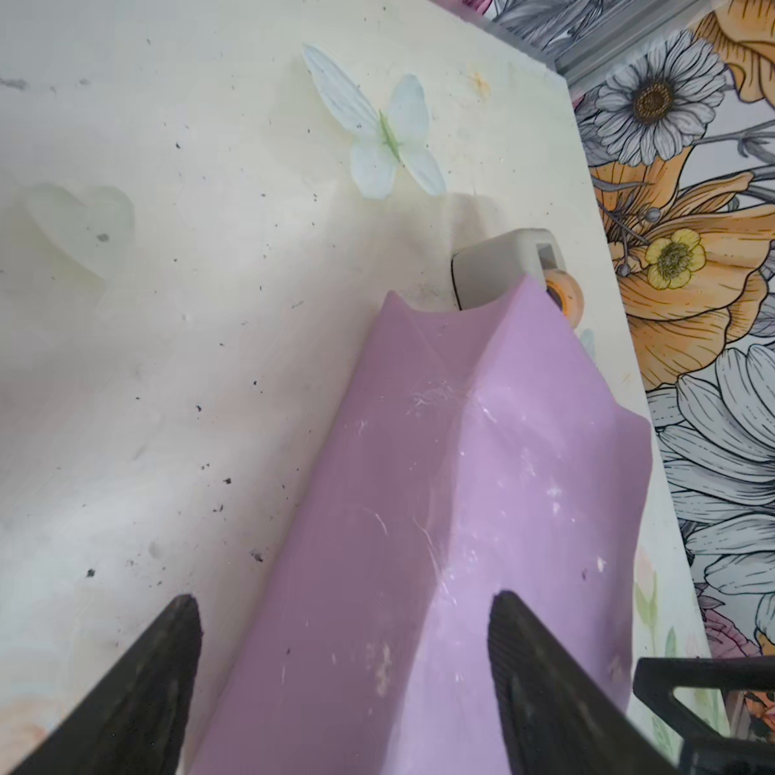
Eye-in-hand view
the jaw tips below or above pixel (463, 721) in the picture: Above.
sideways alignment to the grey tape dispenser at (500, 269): Right by 96mm.
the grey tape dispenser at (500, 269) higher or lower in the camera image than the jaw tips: Higher.
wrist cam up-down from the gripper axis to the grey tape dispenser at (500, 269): Up by 21mm.
